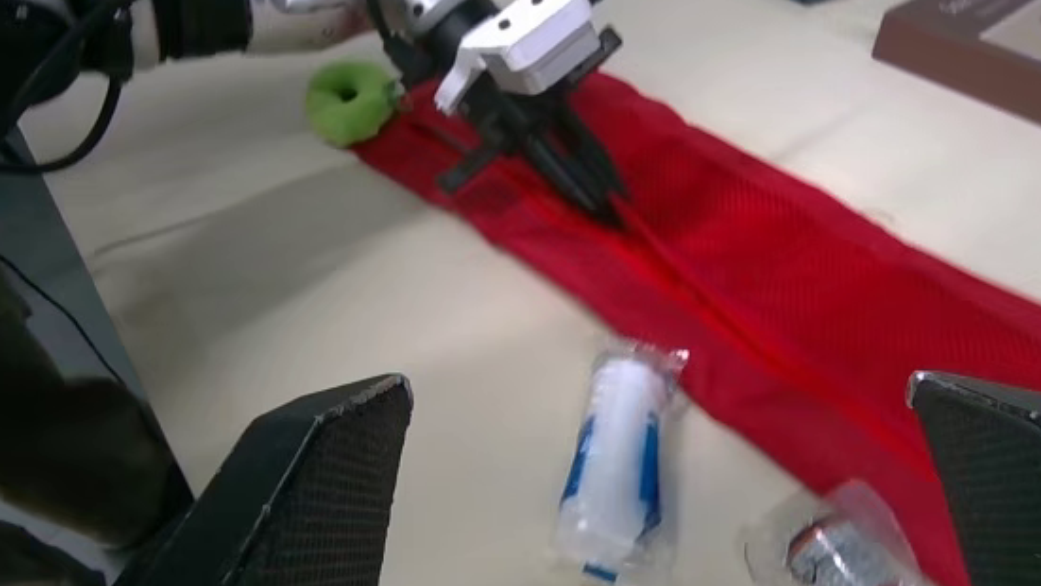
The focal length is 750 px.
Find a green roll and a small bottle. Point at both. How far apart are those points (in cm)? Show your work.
Green roll: at (348, 97), depth: about 47.5 cm
Small bottle: at (845, 569), depth: about 27.1 cm
Difference in the image plane: about 34.8 cm
Depth difference = 47.5 - 27.1 = 20.4 cm
Straight-line distance = sqrt(difference in the image plane^2 + depth difference^2) = sqrt(34.8^2 + 20.4^2) = 40.3 cm
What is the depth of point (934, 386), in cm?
9.7
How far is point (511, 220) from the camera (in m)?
0.42
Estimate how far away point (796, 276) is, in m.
0.39
